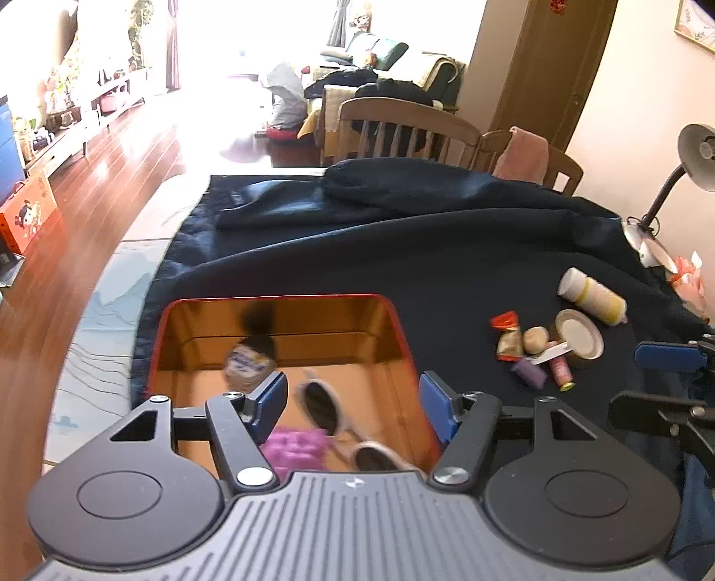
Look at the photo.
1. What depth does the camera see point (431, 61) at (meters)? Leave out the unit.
1.629
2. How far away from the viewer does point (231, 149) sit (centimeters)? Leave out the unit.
225.1
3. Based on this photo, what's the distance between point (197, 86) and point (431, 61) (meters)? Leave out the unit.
3.256
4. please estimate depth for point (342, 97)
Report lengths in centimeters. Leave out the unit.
160.0
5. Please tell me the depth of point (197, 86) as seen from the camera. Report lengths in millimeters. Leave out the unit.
3325
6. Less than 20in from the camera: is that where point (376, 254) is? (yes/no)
Yes
